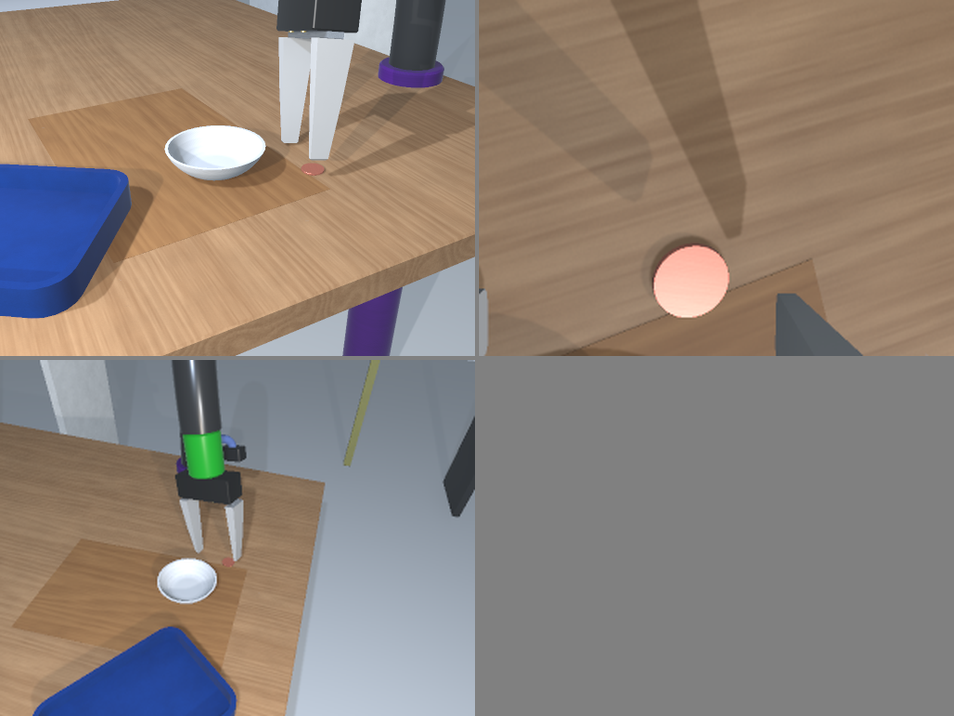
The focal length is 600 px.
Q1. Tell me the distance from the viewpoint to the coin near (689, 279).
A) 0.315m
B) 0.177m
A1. B)

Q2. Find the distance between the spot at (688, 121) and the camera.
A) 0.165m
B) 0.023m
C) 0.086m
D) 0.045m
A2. A)

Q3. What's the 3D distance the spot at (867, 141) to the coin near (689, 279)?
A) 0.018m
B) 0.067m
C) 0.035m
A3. B)

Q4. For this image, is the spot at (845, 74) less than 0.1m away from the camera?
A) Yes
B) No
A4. B)

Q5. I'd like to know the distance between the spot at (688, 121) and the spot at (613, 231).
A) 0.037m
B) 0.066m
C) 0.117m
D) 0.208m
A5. A)

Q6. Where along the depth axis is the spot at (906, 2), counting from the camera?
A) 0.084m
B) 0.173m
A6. B)

